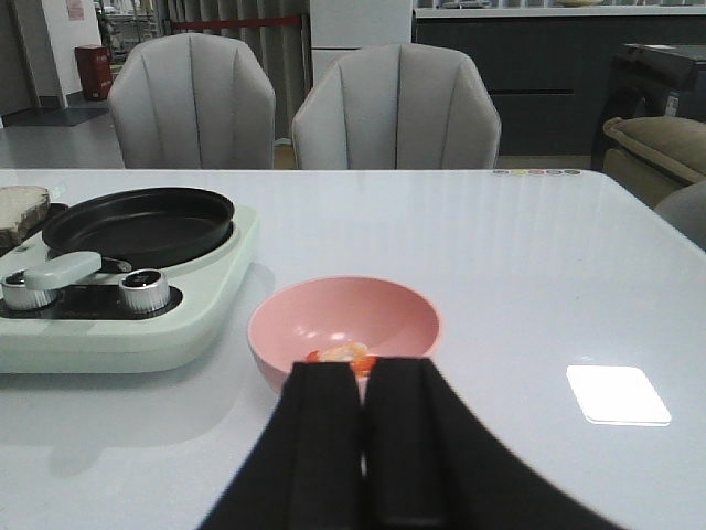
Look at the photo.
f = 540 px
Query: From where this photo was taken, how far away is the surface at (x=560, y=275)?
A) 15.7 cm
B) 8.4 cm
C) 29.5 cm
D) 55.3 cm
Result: D
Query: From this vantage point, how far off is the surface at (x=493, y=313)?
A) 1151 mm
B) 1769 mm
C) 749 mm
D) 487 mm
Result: D
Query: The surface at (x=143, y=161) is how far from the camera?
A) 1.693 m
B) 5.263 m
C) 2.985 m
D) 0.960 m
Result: A
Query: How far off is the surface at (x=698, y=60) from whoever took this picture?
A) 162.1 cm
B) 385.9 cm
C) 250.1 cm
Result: A
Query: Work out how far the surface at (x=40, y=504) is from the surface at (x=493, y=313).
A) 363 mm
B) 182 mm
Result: A
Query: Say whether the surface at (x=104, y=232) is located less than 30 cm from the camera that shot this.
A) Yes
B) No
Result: B
